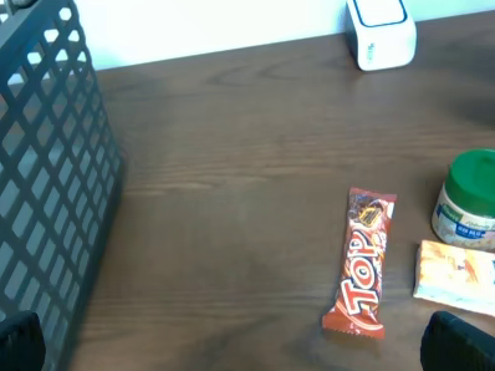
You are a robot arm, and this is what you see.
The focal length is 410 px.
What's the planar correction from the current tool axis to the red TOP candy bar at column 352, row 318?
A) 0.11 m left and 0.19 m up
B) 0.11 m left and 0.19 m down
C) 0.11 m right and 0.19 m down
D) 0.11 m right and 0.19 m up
C)
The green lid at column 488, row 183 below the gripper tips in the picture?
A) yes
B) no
B)
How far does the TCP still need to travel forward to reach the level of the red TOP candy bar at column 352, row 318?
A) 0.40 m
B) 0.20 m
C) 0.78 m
B)
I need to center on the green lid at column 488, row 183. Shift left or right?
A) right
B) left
A)
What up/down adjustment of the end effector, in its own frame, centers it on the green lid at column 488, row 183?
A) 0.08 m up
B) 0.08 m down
B)
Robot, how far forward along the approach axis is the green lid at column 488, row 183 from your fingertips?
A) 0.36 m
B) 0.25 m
B)
